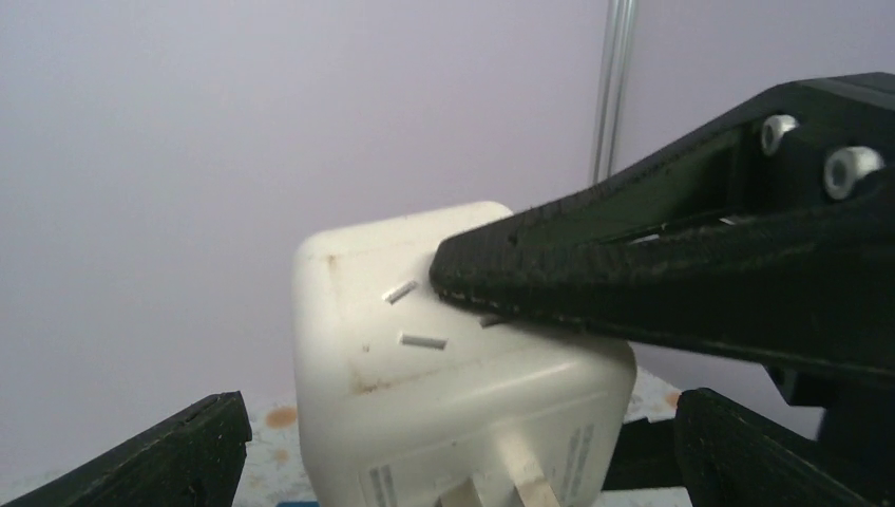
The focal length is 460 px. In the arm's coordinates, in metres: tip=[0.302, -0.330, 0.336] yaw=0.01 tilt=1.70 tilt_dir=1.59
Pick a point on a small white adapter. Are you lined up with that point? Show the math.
Small white adapter: pixel (461, 406)
Spot straight below the gripper: (458, 417)
Error right in the image ≈ 0.000 m
Error up in the image ≈ -0.023 m, after correcting for the viewing angle (in raw pixels, the point is above the landing spot)
Image right, in the arm's axes = (cos(yaw), sin(yaw)) = (cos(0.01), sin(0.01)) = (1.000, 0.010)
Image up, in the arm's axes = (-sin(yaw), cos(yaw)) = (-0.010, 1.000)
Move = error right · image right + error up · image up = 0.000 · (1.000, 0.010) + (-0.023) · (-0.010, 1.000) = (0.000, -0.023) m
New position = tip + move = (0.302, -0.330) + (0.000, -0.023) = (0.302, -0.353) m
Length of the move = √(0.000² + (-0.023)²) = 0.023 m
Lined up (within 0.02 m)? 0.023 ≥ 0.02, so no
